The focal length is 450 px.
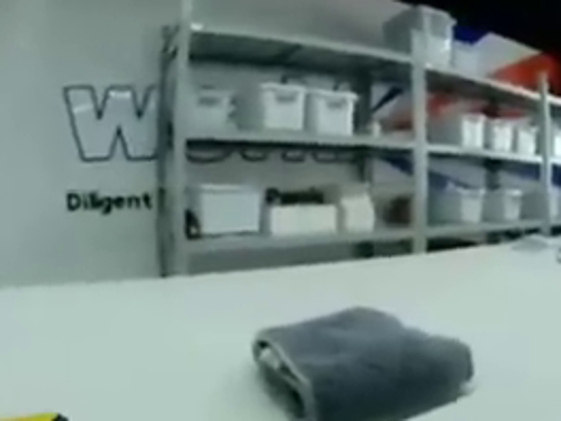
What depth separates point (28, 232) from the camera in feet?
7.698

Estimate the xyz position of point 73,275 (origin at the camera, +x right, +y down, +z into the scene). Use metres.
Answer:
(-1.248, 0.375, 2.482)

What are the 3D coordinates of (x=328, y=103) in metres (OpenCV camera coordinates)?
(0.258, -0.597, 2.449)

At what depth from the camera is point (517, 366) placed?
455mm

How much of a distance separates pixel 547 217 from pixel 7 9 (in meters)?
4.299

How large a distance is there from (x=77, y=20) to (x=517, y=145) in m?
3.358

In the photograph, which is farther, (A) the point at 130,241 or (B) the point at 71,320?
(A) the point at 130,241

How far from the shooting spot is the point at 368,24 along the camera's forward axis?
3.361m

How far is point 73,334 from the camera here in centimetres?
61.5

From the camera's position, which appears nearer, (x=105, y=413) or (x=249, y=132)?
(x=105, y=413)

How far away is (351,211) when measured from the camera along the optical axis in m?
2.874

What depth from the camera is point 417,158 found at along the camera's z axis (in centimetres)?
270.7

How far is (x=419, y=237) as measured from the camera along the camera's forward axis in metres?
2.743

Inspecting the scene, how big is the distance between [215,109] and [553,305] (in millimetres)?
2008

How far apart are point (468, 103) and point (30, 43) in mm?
3550

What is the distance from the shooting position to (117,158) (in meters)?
2.599

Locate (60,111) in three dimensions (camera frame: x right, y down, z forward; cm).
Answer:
(-132.4, -58.8, 242.6)

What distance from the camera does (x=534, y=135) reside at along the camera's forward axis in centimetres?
332.2

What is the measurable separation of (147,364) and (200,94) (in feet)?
6.548

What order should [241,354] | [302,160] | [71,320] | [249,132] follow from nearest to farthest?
[241,354] < [71,320] < [249,132] < [302,160]

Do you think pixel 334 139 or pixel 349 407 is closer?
pixel 349 407

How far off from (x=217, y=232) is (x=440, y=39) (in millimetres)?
2024

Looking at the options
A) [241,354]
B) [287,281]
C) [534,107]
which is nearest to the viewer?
[241,354]
